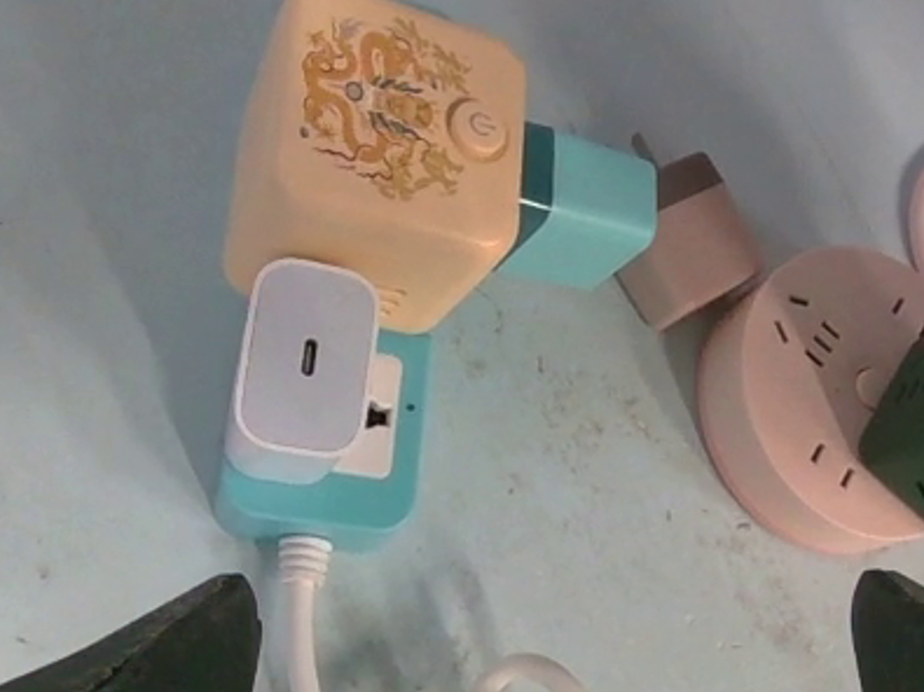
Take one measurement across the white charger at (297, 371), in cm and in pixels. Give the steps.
Actual span ≈ 2.6 cm
Endpoints: (240, 362), (365, 383)
Apparent span = sqrt((365 - 240)^2 + (383 - 362)^2) = 127 px
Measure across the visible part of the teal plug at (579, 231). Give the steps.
Actual span ≈ 3.9 cm
Endpoints: (569, 286), (597, 146)
Apparent span = sqrt((597 - 569)^2 + (286 - 146)^2) = 143 px
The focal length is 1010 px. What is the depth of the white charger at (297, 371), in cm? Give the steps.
Depth = focal length * actual span / apparent span = 1010 * 2.6 / 127 = 20.7 cm
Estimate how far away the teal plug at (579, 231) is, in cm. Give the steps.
Depth = focal length * actual span / apparent span = 1010 * 3.9 / 143 = 27.5 cm
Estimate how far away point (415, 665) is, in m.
0.282
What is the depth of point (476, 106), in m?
0.222
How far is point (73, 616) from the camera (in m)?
0.253
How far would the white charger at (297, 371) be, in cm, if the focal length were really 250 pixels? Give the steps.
Depth = focal length * actual span / apparent span = 250 * 2.6 / 127 = 5.1 cm
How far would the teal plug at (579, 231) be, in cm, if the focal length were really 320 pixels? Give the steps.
Depth = focal length * actual span / apparent span = 320 * 3.9 / 143 = 8.7 cm
